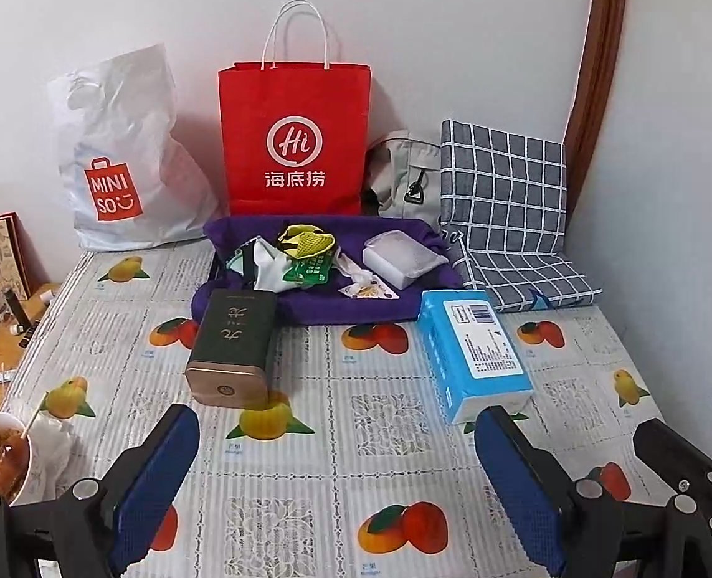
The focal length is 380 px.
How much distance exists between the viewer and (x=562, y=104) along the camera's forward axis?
2.262 ft

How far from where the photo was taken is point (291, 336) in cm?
46.6

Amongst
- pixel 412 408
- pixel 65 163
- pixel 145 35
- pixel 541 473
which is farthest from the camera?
pixel 145 35

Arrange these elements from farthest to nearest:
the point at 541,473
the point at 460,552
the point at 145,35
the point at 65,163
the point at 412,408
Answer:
the point at 145,35 → the point at 65,163 → the point at 412,408 → the point at 460,552 → the point at 541,473

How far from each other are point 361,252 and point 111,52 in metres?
0.592

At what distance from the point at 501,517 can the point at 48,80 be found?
984mm

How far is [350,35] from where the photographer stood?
56.6 centimetres

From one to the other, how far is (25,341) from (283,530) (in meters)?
0.706

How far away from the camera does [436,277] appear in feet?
1.777

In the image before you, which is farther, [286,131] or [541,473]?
[286,131]

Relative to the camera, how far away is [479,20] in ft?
1.859

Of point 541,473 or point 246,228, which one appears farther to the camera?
point 246,228

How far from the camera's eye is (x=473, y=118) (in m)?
0.699

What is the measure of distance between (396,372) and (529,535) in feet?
1.232

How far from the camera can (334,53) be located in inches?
23.01

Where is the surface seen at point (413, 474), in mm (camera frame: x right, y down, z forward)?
(58, 180, 340)

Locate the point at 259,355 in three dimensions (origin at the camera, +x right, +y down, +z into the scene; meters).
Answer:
(-0.093, 0.065, 0.359)

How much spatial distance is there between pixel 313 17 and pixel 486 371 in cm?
61.1

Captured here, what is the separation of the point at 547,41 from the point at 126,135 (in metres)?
0.791

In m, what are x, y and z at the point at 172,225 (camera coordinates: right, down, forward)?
(-0.289, -0.103, 0.552)

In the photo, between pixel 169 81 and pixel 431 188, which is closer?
pixel 169 81

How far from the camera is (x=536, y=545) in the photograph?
0.065 meters

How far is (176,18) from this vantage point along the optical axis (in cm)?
48.4
